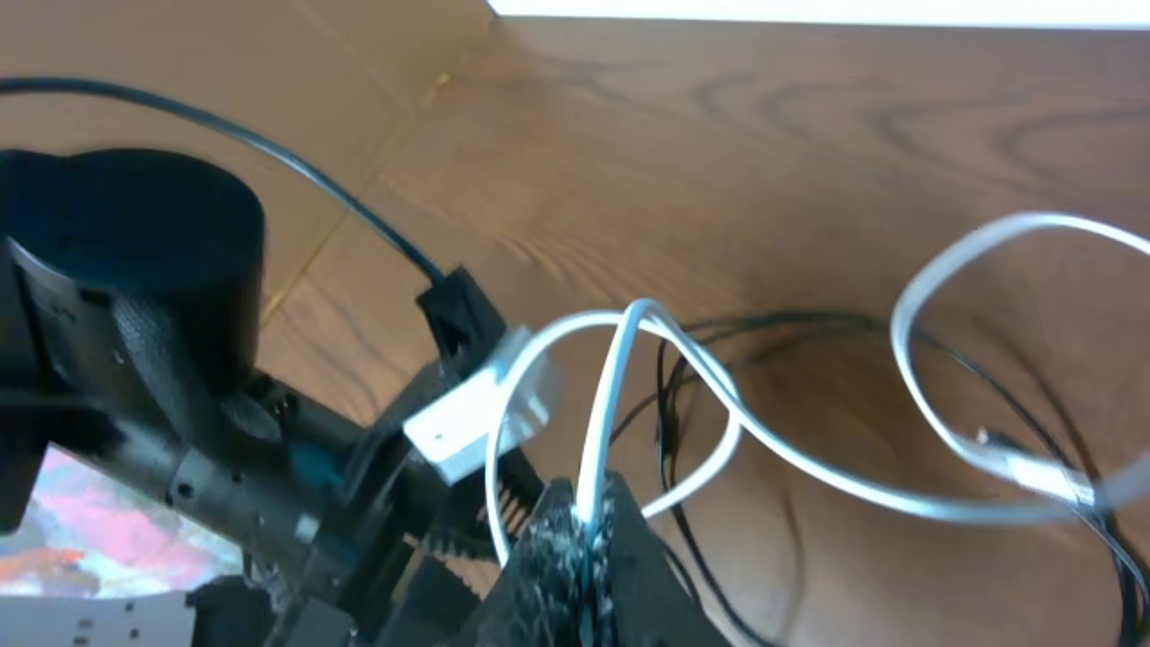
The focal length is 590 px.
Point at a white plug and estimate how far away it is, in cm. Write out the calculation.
Position in the image: (453, 423)
Opposite edges: (430, 463), (547, 361)
Span in the image = √((547 − 430)² + (463 − 361)²) = 155 px
Physical span ≈ 4.8 cm
Depth = focal length × physical span / span in the image = 590 × 4.8 / 155 = 18.3 cm
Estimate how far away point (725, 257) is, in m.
0.509
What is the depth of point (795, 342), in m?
0.441
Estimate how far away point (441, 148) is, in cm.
86.8
